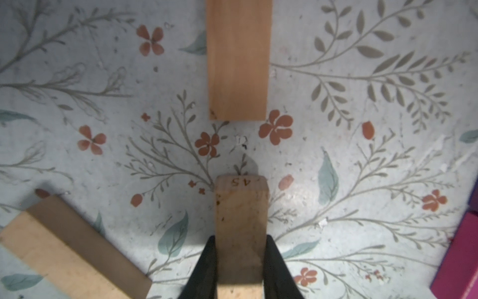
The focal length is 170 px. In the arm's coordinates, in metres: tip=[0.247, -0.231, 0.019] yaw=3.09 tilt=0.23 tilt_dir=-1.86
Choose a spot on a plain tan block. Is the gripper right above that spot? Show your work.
Plain tan block: pixel (242, 207)
Where the gripper would land: (239, 243)
Offset right in the picture ~ 0.001 m
Offset up in the picture ~ 0.029 m
Picture right, in the arm's axes = (cos(yaw), sin(yaw)) = (cos(3.09), sin(3.09)) = (-0.999, 0.052)
Picture up, in the arm's axes = (-sin(yaw), cos(yaw)) = (-0.052, -0.999)
Move = offset right * picture right + offset up * picture up = 0.001 * (-0.999, 0.052) + 0.029 * (-0.052, -0.999) = (-0.003, -0.029) m
Target = tip + move = (0.247, -0.231) + (-0.003, -0.029) = (0.244, -0.260) m
Length of the move = sqrt((-0.003)**2 + (-0.029)**2) = 0.029 m
Lined up (within 0.02 m)? 0.029 >= 0.02, so no
